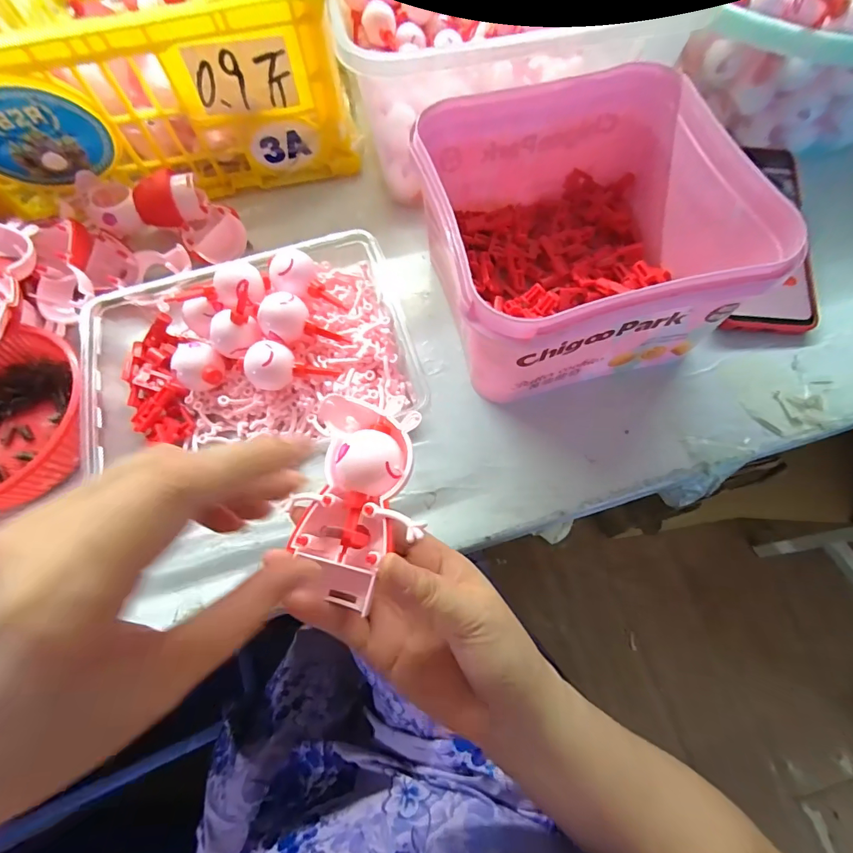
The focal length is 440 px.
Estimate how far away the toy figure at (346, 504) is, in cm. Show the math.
Edges: (414, 410), (353, 610)
Real size ≈ 10.6 cm
Size in pixels = √((414 − 353)² + (610 − 410)²) = 209 px
Depth = focal length × real size ÷ size in pixels = 440 × 10.6 ÷ 209 = 22.3 cm
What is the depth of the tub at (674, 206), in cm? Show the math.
Edges: (445, 293), (795, 206)
Real size ≈ 26.0 cm
Size in pixels = √((795 − 445)² + (293 − 206)²) = 361 px
Depth = focal length × real size ÷ size in pixels = 440 × 26.0 ÷ 361 = 31.7 cm
